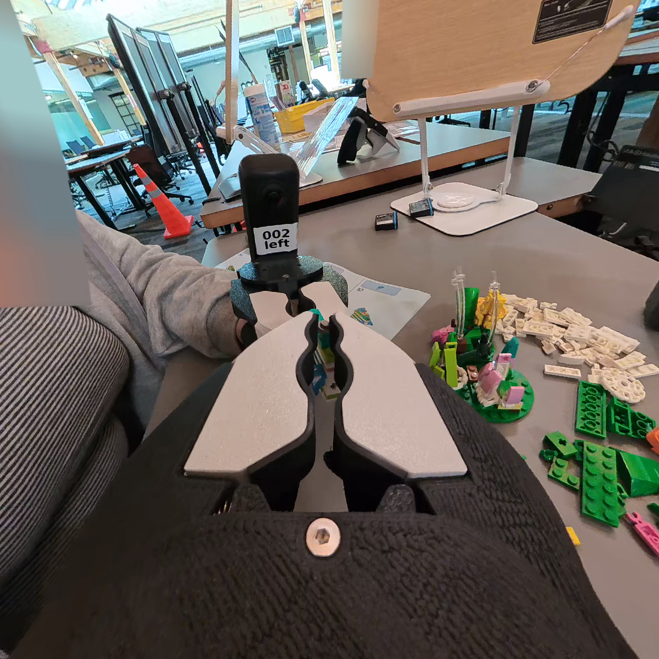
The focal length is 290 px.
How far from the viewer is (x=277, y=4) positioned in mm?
4869

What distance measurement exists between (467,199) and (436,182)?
0.173 meters

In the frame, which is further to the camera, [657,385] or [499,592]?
[657,385]

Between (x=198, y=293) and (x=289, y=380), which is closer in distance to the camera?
(x=289, y=380)

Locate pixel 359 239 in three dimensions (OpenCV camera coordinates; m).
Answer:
(0.052, -0.160, 0.529)

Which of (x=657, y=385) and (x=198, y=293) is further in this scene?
(x=198, y=293)

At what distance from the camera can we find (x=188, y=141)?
1.015 m

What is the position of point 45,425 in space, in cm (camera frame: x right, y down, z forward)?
(-21.7, 7.3, 21.8)

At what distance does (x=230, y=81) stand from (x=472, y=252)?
0.487 m

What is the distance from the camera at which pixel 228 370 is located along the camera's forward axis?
0.092m

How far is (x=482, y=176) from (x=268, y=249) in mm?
608

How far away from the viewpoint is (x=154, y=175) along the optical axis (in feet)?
12.400

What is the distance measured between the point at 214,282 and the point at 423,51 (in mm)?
474

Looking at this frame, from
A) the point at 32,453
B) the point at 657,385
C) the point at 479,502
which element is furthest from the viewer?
the point at 657,385

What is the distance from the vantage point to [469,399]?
0.241 metres

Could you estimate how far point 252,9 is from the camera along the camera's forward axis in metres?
4.788

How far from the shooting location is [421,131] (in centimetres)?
52.1

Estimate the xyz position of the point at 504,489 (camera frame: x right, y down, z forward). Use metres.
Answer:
(0.036, 0.033, 0.061)

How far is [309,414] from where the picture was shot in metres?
0.077

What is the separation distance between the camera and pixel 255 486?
6.0 cm

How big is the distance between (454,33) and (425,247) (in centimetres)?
29.2

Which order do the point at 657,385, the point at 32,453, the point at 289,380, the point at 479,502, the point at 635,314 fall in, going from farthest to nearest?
the point at 635,314 → the point at 657,385 → the point at 32,453 → the point at 289,380 → the point at 479,502

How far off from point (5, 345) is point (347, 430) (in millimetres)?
291
